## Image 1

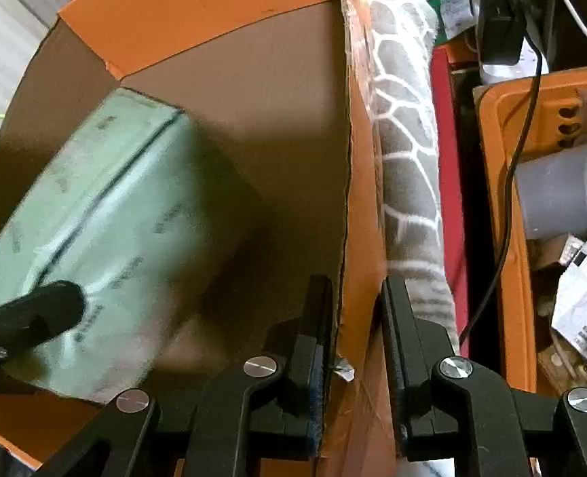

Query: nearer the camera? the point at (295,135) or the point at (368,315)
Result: point at (368,315)
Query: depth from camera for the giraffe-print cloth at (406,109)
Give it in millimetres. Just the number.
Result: 213
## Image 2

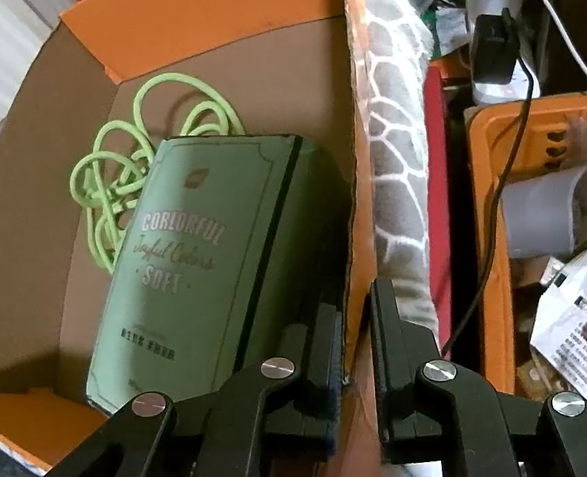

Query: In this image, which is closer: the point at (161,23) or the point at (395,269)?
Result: point at (395,269)
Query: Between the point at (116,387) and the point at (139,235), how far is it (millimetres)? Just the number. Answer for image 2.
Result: 62
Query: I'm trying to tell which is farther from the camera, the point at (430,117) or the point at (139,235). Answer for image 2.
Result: point at (430,117)
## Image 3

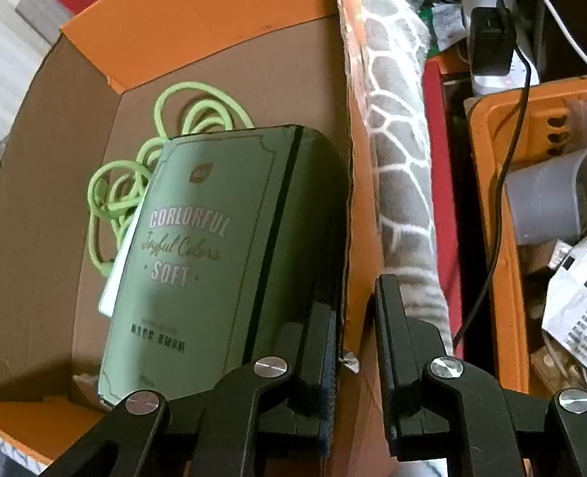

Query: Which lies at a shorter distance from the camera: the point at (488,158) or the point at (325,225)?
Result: point at (325,225)
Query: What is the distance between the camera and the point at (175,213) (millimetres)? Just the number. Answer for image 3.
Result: 162
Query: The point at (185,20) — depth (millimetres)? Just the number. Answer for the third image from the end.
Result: 281
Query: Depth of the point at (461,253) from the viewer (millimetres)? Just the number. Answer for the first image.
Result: 269
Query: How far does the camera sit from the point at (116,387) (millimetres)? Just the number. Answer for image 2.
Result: 147
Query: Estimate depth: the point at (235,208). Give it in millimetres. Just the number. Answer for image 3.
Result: 148
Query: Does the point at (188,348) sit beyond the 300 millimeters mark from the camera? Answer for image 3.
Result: no
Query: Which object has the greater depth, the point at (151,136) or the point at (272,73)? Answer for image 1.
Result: point at (272,73)
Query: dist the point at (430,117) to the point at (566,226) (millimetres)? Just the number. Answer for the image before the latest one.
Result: 161
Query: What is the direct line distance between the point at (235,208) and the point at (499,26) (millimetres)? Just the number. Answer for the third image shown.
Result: 335
